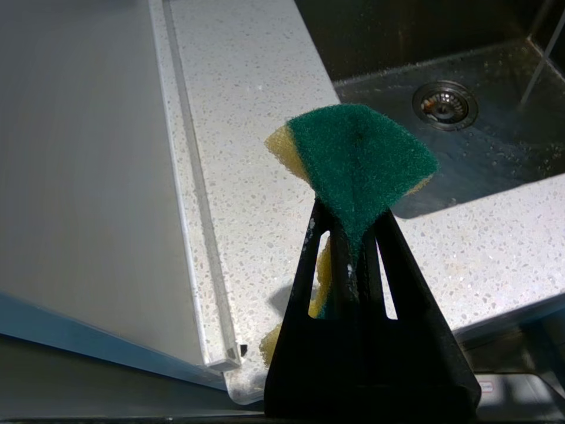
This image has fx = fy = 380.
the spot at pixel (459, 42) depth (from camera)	27 in.
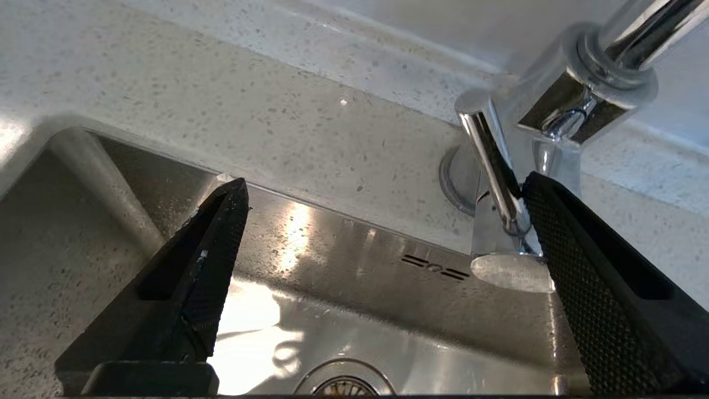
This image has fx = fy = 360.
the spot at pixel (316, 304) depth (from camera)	15 in.
